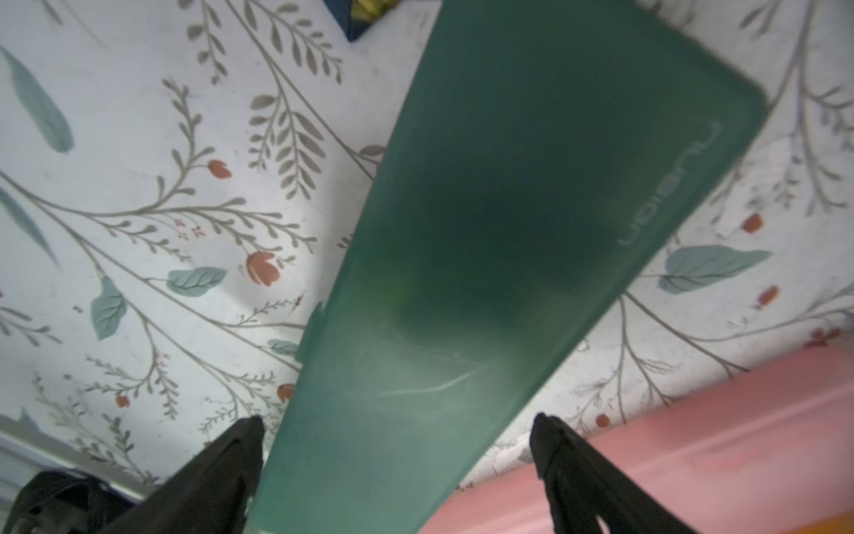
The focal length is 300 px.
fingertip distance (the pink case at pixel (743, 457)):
125 millimeters.
